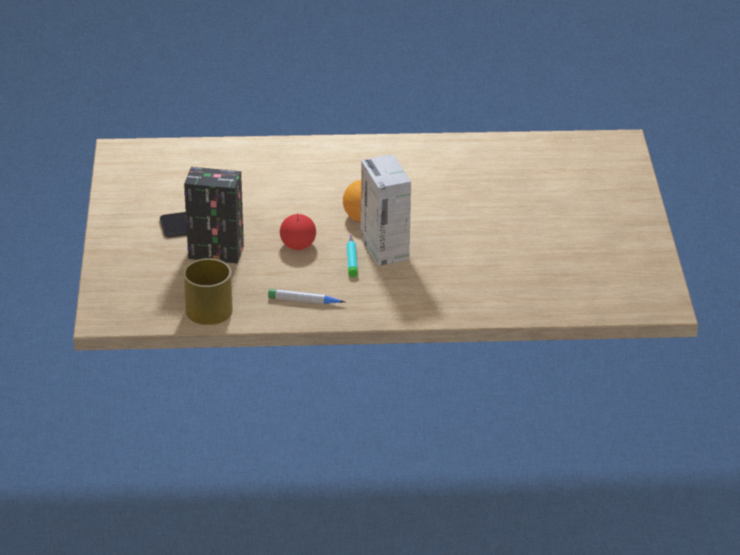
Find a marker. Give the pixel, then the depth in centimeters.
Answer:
(351, 257), 362.6 centimeters

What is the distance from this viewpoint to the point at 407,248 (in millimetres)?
3634

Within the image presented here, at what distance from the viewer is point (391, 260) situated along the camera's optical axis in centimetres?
363.8

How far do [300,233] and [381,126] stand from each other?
1846 mm

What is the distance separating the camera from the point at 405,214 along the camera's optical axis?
11.771ft

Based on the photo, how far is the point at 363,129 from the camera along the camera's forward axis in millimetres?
5434

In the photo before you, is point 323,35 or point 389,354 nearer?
point 389,354

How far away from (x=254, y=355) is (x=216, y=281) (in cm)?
112.9

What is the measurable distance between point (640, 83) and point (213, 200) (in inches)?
92.39

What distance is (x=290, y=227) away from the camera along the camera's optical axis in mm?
3636

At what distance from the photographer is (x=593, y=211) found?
3780 millimetres

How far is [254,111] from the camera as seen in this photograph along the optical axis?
5502 millimetres

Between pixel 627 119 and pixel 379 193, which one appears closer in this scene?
pixel 379 193

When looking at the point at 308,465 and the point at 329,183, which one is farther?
the point at 308,465

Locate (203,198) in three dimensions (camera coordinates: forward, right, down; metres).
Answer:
(3.564, -0.293, -0.139)

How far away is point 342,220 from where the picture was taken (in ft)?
12.308

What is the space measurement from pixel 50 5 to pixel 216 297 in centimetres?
272.7

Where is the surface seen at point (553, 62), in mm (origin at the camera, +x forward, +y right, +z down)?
(5726, 519, -608)
